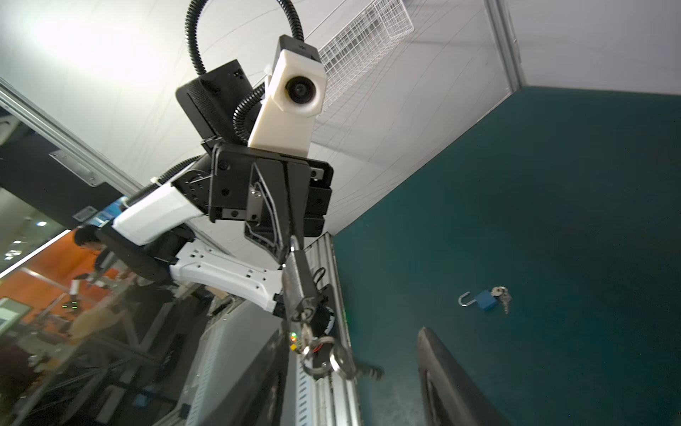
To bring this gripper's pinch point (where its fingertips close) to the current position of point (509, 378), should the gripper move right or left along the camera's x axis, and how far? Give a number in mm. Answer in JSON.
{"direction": "right", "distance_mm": 198}

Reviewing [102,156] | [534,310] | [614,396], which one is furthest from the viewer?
[102,156]

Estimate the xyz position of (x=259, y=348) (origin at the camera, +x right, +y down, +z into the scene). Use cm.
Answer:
(-25.0, 35.8, 63.8)

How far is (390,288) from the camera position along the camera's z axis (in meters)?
0.509

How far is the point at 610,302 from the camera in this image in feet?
0.963

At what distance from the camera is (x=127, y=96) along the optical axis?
1.830 feet

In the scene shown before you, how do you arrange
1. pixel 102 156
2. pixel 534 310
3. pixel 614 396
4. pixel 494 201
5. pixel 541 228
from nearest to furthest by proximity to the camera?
1. pixel 614 396
2. pixel 534 310
3. pixel 541 228
4. pixel 494 201
5. pixel 102 156

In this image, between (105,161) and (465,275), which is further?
(105,161)

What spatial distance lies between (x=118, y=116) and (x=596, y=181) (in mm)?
994

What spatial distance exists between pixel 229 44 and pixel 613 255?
0.789 metres

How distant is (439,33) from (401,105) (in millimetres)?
188

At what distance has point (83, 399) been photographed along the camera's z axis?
1.652 m

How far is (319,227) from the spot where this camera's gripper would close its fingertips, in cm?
15.1

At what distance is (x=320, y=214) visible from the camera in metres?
0.239

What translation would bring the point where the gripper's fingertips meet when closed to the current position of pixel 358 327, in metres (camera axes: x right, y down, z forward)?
(0.012, 0.186, 0.400)

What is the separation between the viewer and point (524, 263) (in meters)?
0.382

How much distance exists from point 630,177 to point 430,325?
1.244ft

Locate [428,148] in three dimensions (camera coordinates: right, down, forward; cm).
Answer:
(24.1, -16.8, 76.2)

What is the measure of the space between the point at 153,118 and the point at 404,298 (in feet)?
2.319

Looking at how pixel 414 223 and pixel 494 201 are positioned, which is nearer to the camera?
pixel 494 201

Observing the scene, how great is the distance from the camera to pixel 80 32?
495mm

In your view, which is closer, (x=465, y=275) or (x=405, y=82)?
(x=465, y=275)

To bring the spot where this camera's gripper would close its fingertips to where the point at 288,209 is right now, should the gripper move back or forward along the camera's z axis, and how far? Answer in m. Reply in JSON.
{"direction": "forward", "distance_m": 0.070}

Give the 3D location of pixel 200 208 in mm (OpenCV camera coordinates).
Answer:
(-188, 3, 295)

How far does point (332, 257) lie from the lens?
0.715 meters

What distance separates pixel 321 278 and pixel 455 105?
0.616m

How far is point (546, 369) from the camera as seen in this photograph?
0.948 ft
